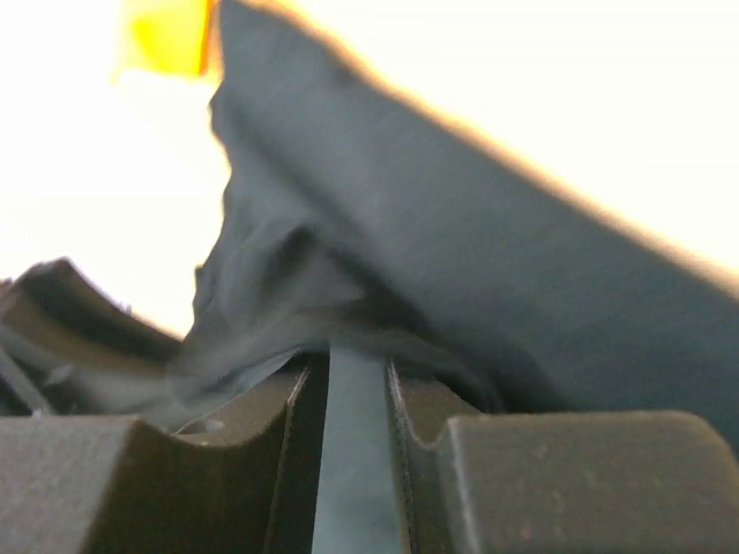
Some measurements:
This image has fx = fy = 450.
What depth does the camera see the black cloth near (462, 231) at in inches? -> About 5.2 in.
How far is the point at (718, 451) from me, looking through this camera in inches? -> About 1.3 in.
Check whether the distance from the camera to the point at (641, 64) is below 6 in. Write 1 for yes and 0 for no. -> 1
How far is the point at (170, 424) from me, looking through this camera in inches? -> About 9.2 in.
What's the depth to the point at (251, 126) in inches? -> About 8.7 in.
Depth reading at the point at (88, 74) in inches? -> About 18.1 in.
